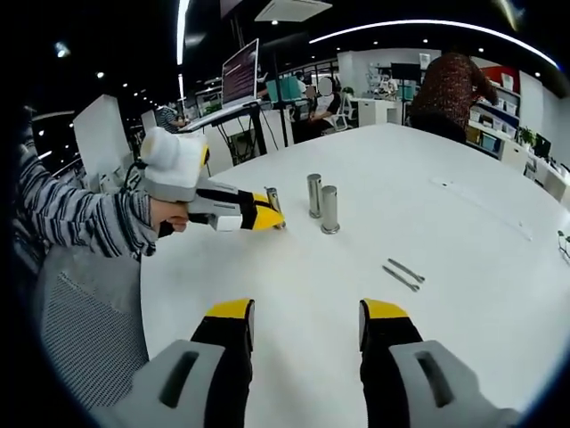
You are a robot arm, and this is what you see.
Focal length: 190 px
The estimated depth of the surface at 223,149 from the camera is 180.3 cm.
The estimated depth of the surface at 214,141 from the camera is 172.9 cm.
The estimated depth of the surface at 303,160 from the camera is 48.8 cm.
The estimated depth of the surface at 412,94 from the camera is 253.0 cm.
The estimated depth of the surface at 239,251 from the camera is 24.9 cm.
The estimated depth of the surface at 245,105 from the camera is 50.3 cm.
